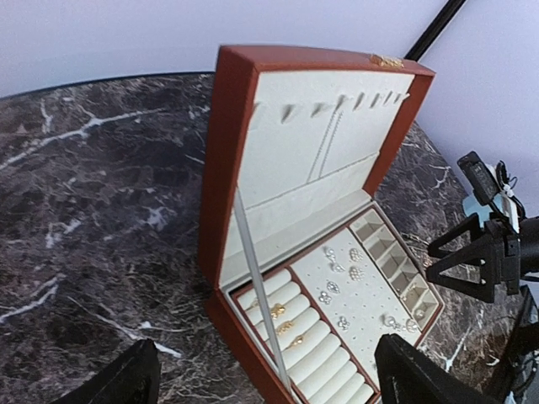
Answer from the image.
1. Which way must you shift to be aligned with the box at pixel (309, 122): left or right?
right
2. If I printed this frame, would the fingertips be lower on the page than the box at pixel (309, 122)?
yes
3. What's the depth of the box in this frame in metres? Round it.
about 0.18 meters
